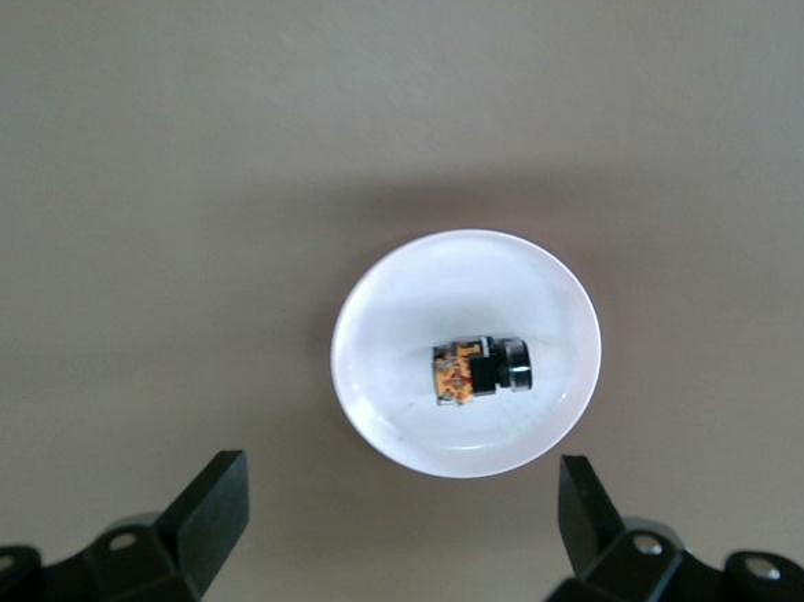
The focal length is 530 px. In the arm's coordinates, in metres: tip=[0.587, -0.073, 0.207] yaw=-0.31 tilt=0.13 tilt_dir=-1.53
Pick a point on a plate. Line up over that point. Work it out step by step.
Plate: at (414, 300)
Spot straight below the gripper: (410, 290)
Offset right in the image ≈ 0.002 m
Offset up in the image ≈ -0.008 m
Image right, in the arm's axes = (cos(yaw), sin(yaw)) = (cos(-0.31), sin(-0.31)) = (0.952, -0.305)
Image up, in the arm's axes = (-sin(yaw), cos(yaw)) = (0.305, 0.952)
Move = offset right * image right + offset up * image up = 0.002 * (0.952, -0.305) + (-0.008) * (0.305, 0.952) = (-0.001, -0.008) m
Target = tip + move = (0.587, -0.073) + (-0.001, -0.008) = (0.586, -0.081) m
Length of the move = sqrt((-0.001)^2 + (-0.008)^2) = 0.008 m
Already lined up (within 0.02 m)? 0.008 < 0.02, so yes
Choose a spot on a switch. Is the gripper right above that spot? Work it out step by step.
Switch: at (480, 370)
Spot straight below the gripper: (410, 290)
Offset right in the image ≈ 0.045 m
Offset up in the image ≈ -0.050 m
Image right, in the arm's axes = (cos(yaw), sin(yaw)) = (cos(-0.31), sin(-0.31)) = (0.952, -0.305)
Image up, in the arm's axes = (-sin(yaw), cos(yaw)) = (0.305, 0.952)
Move = offset right * image right + offset up * image up = 0.045 * (0.952, -0.305) + (-0.050) * (0.305, 0.952) = (0.028, -0.061) m
Target = tip + move = (0.587, -0.073) + (0.028, -0.061) = (0.615, -0.134) m
Length of the move = sqrt(0.028^2 + (-0.061)^2) = 0.067 m
Lined up (within 0.02 m)? 0.067 >= 0.02, so no
